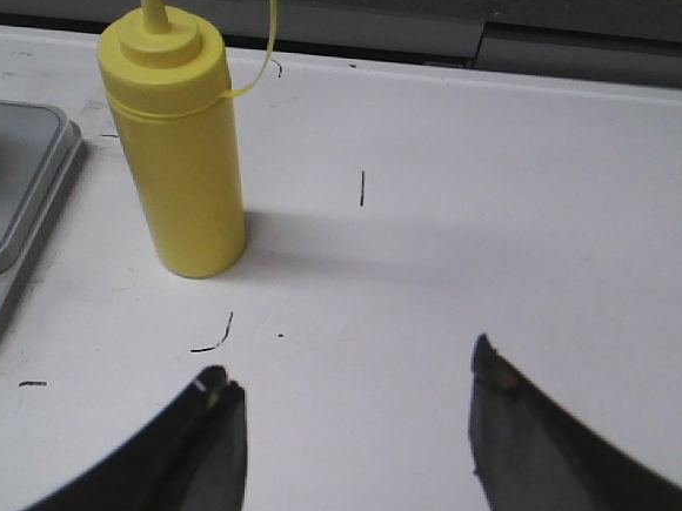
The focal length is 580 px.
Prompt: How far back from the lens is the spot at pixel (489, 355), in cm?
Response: 38.1

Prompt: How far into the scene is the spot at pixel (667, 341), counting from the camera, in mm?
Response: 398

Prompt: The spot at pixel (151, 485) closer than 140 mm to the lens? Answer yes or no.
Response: yes

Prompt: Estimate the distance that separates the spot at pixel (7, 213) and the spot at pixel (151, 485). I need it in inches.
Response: 14.1

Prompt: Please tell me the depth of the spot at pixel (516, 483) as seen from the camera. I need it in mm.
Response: 89

